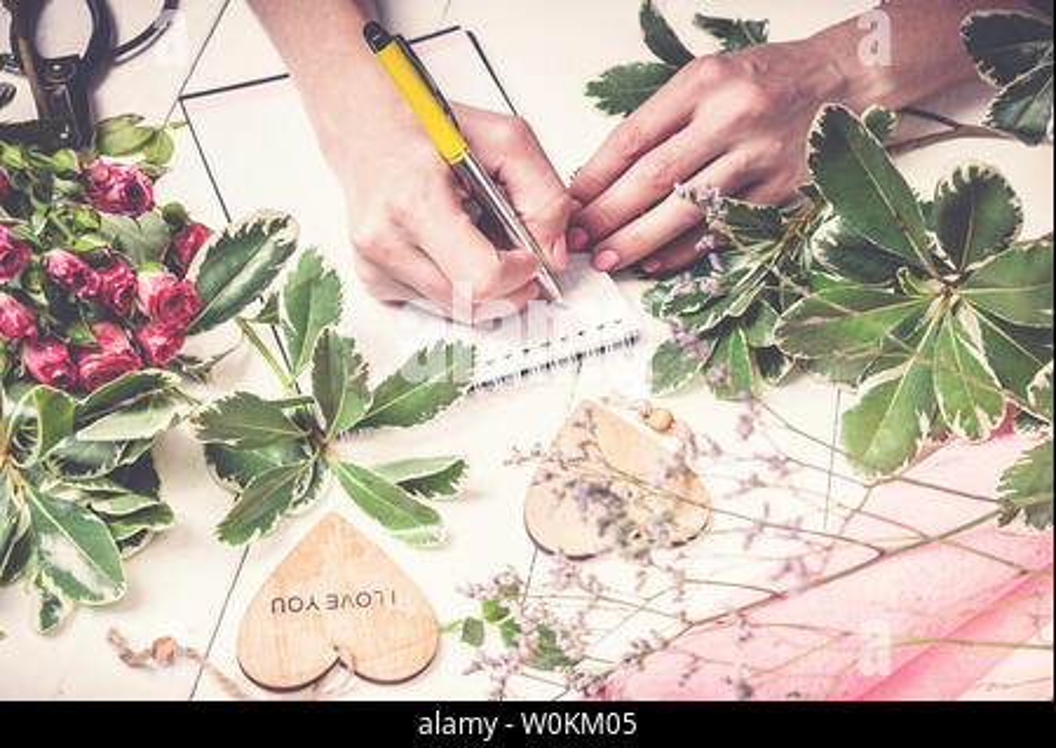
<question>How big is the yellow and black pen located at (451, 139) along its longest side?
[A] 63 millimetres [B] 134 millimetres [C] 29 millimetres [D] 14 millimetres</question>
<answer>[B] 134 millimetres</answer>
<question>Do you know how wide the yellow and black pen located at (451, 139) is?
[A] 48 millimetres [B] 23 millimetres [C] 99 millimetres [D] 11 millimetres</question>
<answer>[D] 11 millimetres</answer>
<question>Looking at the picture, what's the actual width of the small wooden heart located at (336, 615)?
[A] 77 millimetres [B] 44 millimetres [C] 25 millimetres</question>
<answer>[A] 77 millimetres</answer>
